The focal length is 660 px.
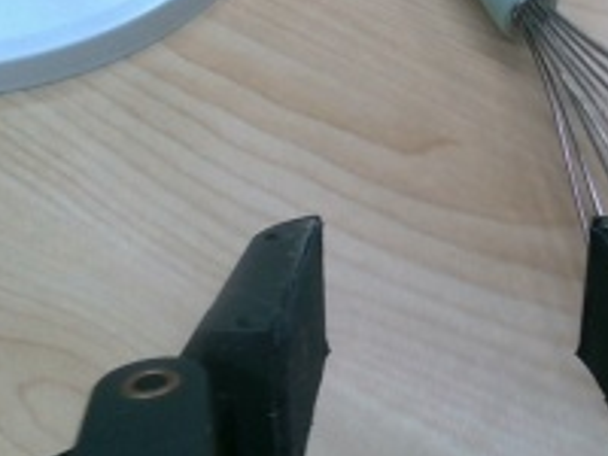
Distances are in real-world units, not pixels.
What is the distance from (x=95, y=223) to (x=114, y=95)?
0.160 ft

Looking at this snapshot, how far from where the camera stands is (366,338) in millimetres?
179

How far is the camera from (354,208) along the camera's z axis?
0.200 meters

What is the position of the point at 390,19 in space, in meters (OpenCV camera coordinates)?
(0.032, -0.075, 0.240)

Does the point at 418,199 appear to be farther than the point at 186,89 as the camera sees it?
No

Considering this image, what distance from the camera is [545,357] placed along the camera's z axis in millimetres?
171

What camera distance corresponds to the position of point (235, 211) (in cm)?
20.3

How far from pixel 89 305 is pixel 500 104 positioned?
14.0 cm

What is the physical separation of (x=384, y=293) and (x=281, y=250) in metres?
0.093

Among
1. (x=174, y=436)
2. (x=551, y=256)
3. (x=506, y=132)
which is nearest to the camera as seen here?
(x=174, y=436)

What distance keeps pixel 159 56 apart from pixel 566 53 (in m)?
0.141

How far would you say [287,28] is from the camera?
241 mm

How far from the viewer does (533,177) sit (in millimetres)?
200

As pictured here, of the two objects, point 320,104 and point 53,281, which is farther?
point 320,104

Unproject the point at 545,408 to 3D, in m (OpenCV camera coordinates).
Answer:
(0.063, 0.047, 0.164)

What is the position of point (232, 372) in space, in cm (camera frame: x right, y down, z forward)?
(-0.8, 1.6, 7.6)

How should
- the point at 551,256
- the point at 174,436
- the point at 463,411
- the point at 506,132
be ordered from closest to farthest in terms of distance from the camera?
1. the point at 174,436
2. the point at 463,411
3. the point at 551,256
4. the point at 506,132

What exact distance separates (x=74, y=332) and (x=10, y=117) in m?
0.081

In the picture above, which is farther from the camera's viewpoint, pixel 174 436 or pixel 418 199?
pixel 418 199

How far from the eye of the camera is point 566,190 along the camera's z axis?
0.197 m

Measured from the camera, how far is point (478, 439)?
0.531ft

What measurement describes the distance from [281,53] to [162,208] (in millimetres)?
70

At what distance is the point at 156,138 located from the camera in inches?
8.62
